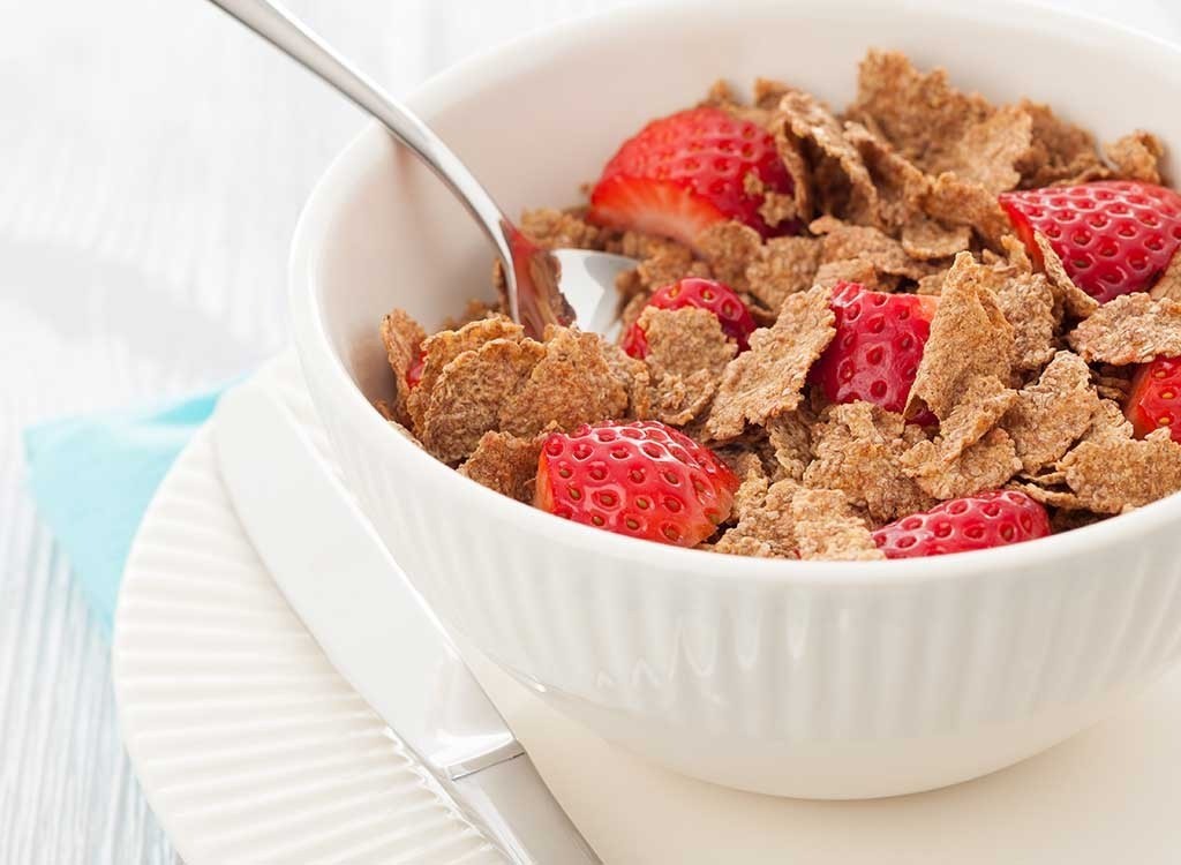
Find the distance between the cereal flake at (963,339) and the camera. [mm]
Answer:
319 mm
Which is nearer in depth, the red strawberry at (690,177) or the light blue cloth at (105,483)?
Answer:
The red strawberry
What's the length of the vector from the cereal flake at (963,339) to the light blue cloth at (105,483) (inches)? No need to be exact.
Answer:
7 in
